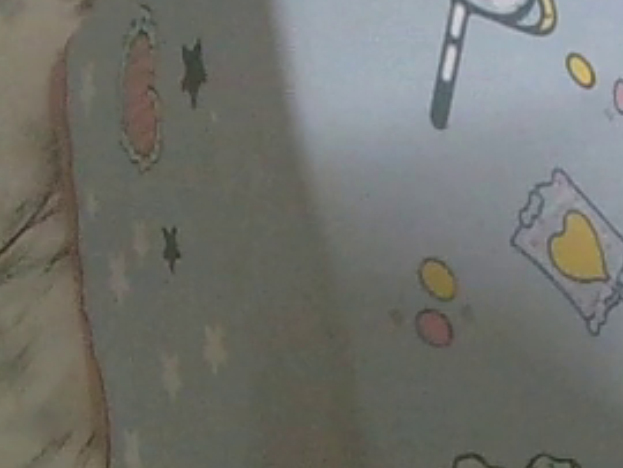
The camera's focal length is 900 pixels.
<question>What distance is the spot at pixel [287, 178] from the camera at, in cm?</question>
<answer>It's about 8.0 cm away.</answer>
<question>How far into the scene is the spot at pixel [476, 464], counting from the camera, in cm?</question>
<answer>Close to 7.6 cm.</answer>
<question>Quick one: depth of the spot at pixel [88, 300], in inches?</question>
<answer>Its depth is about 5.4 in.</answer>
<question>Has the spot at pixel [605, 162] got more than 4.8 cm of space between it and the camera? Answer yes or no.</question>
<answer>yes</answer>
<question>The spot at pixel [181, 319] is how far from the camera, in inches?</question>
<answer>It's roughly 4.1 in from the lens.</answer>
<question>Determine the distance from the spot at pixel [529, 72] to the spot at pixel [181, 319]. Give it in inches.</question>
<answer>1.8 in</answer>
